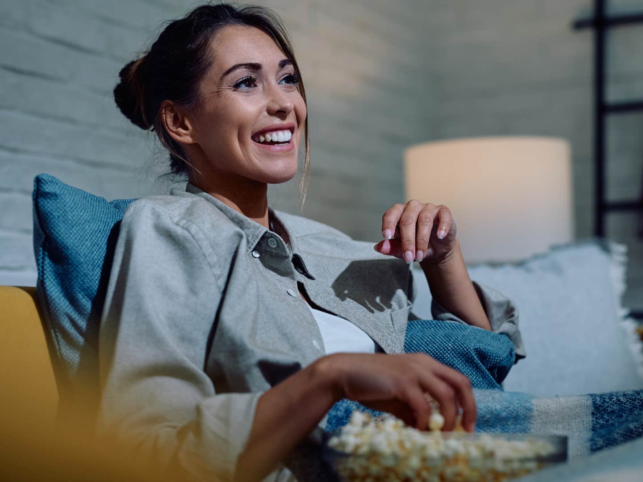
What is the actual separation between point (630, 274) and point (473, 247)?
108 centimetres

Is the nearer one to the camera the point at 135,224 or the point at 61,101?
the point at 135,224

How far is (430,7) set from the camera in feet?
11.3

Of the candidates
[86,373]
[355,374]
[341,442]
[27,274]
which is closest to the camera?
[341,442]

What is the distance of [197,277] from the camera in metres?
0.87

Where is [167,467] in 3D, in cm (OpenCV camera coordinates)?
(-15, 21, 74)

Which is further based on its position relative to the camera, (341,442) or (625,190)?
(625,190)

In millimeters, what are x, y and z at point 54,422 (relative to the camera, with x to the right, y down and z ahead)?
(-291, 198, 855)

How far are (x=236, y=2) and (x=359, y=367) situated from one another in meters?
1.52

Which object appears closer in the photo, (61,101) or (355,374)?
(355,374)

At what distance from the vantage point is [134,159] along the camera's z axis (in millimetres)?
1858

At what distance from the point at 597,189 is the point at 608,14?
2.37 feet

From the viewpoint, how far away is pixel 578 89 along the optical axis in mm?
3171

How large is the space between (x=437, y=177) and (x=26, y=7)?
4.04 ft

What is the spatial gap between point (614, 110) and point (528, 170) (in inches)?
41.1

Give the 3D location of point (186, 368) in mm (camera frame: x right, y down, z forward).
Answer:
(-137, 130, 792)

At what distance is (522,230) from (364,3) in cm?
123

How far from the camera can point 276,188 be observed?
89.1 inches

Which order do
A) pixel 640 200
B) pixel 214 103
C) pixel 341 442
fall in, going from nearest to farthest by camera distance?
pixel 341 442 → pixel 214 103 → pixel 640 200

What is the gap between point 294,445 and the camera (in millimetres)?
715

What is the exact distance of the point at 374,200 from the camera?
3.00 metres

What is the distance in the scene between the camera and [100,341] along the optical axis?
850 millimetres

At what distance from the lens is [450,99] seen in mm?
3437
